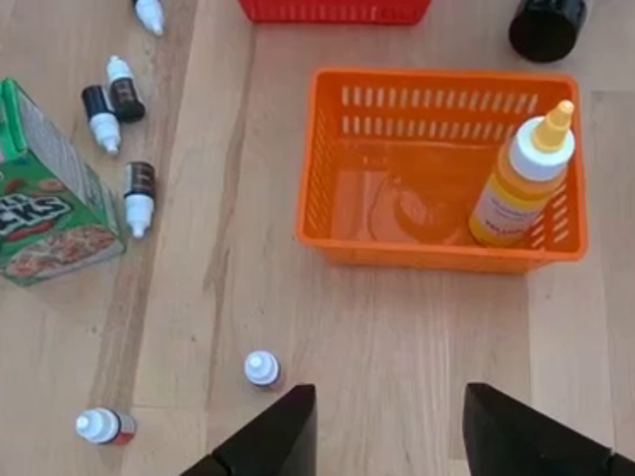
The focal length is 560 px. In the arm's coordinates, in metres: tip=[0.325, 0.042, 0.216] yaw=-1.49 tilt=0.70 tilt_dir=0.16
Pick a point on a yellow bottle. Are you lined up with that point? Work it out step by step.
Yellow bottle: at (522, 172)
Spot straight below the gripper: (377, 471)
Offset right in the image ≈ 0.071 m
Offset up in the image ≈ 0.133 m
Image right, in the arm's axes = (cos(yaw), sin(yaw)) = (cos(-1.49), sin(-1.49)) = (0.081, -0.997)
Image up, in the arm's axes = (-sin(yaw), cos(yaw)) = (0.997, 0.081)
Move = offset right * image right + offset up * image up = 0.071 * (0.081, -0.997) + 0.133 * (0.997, 0.081) = (0.138, -0.060) m
Target = tip + move = (0.325, 0.042) + (0.138, -0.060) = (0.463, -0.018) m
Distance to move = sqrt(0.138^2 + (-0.060)^2) = 0.150 m
Lined up (within 0.02 m)? 0.150 >= 0.02, so no
